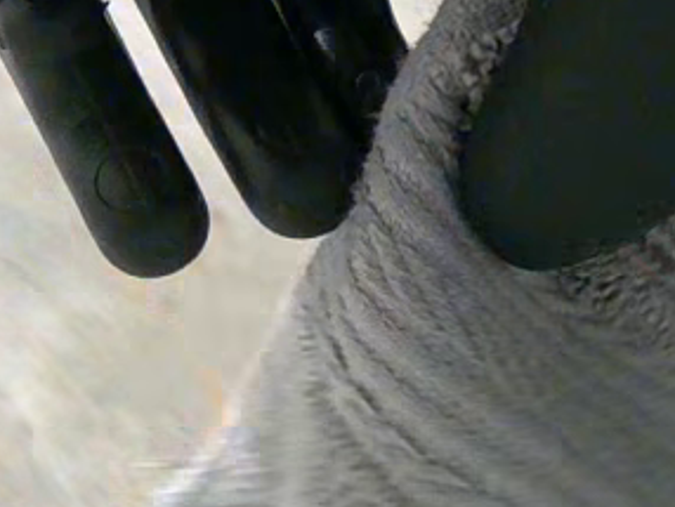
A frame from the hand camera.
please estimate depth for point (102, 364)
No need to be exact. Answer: Looks like 65 centimeters.
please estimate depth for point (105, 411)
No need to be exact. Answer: Looks like 64 centimeters.
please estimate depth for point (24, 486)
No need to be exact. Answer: Looks like 64 centimeters.
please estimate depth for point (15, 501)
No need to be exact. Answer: Looks like 64 centimeters.
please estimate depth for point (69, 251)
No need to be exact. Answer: Looks like 69 centimeters.
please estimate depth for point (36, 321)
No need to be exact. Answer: Looks like 68 centimeters.
